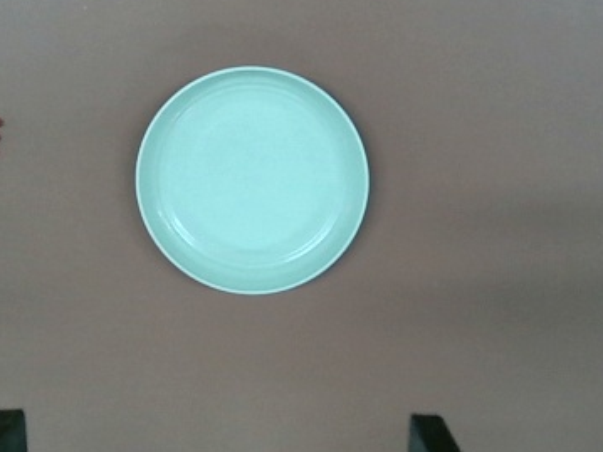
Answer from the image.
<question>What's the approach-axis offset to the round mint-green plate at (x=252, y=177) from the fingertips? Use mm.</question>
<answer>415 mm.</answer>
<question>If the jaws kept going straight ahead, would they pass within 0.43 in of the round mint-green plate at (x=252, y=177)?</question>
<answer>no</answer>
